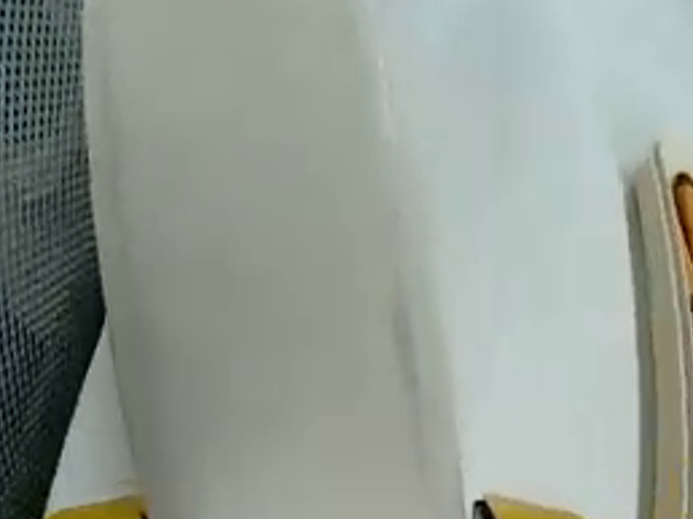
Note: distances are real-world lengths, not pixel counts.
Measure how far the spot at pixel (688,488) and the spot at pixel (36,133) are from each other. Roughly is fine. roughly 22 centimetres
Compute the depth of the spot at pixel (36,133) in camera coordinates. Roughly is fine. roughly 14 centimetres
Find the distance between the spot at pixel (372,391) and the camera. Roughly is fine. roughly 9 centimetres
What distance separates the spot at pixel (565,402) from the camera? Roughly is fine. roughly 17 centimetres
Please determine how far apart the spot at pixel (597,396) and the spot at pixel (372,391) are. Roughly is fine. roughly 11 centimetres
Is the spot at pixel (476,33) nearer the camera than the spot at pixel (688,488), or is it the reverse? the spot at pixel (688,488)
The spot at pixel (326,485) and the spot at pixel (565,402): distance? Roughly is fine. roughly 11 centimetres
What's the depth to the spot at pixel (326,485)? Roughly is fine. roughly 9 centimetres
